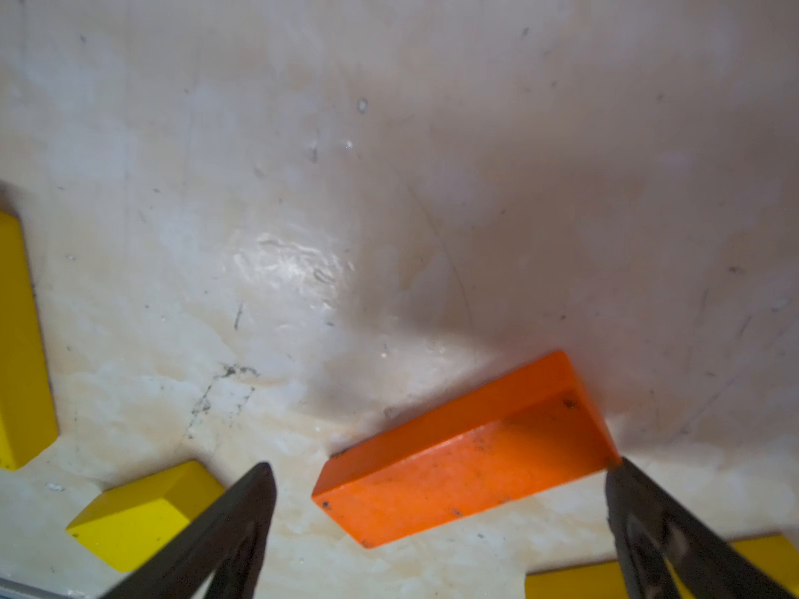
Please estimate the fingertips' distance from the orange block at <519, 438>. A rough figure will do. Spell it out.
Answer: twenty-eight millimetres
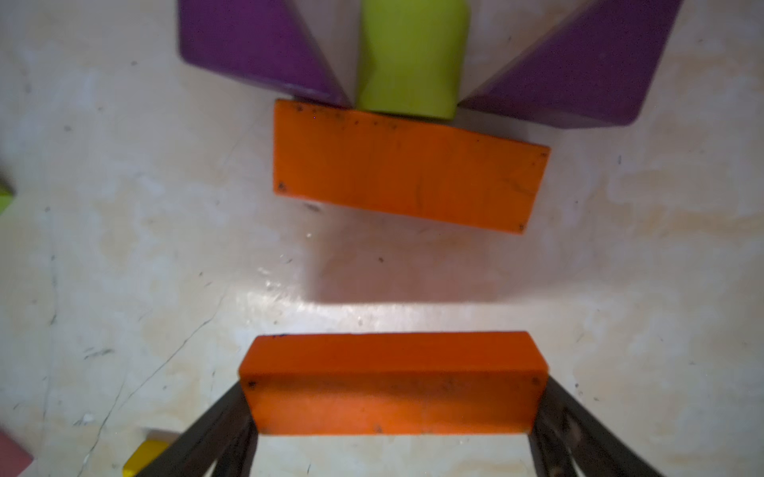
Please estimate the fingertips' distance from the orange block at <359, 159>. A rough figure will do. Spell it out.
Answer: seventy-five millimetres
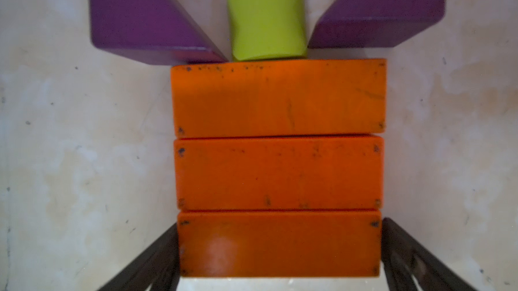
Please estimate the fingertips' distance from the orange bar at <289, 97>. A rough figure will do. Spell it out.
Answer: sixty-three millimetres
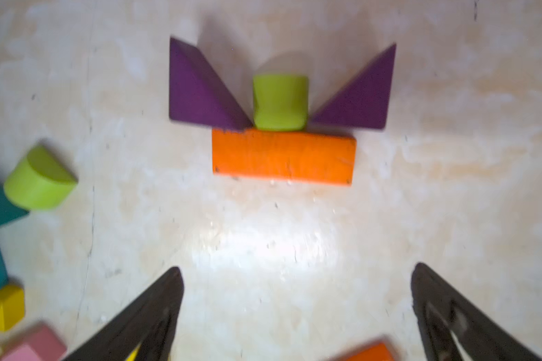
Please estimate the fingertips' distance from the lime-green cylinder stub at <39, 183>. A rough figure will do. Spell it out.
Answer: one hundred eighty-four millimetres
